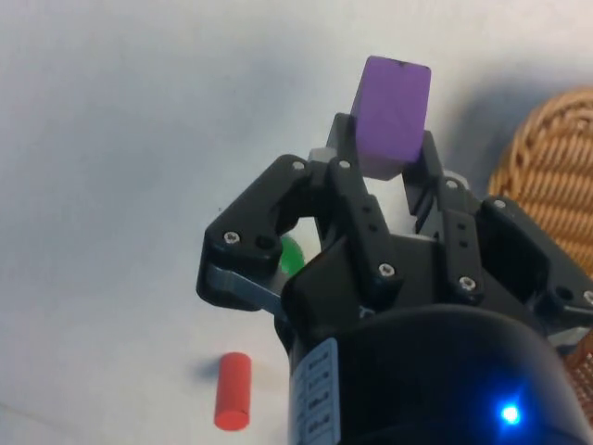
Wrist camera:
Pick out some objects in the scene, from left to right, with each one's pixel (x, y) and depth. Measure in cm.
- red cylinder: [233, 388], 46.8 cm
- green object: [292, 260], 39.3 cm
- wicker basket: [547, 168], 37.3 cm

